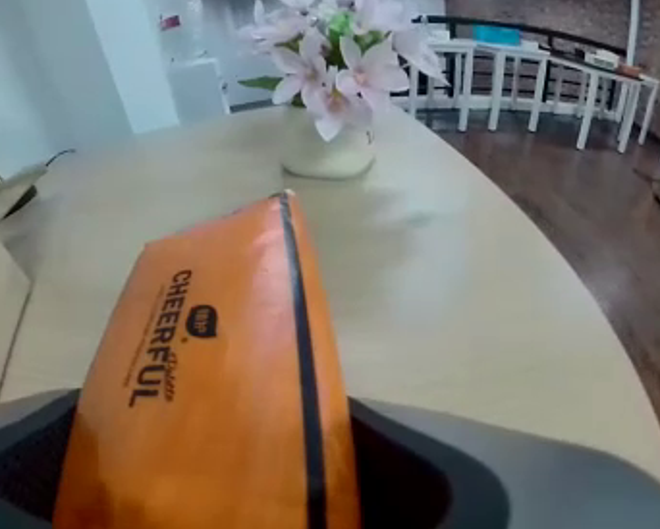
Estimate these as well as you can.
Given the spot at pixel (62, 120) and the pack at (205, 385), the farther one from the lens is the spot at pixel (62, 120).
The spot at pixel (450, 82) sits 2720 millimetres from the camera.
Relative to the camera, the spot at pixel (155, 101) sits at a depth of 971 millimetres.
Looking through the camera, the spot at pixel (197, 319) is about 96 millimetres away.
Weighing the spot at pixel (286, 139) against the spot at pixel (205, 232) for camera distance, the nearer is the spot at pixel (205, 232).
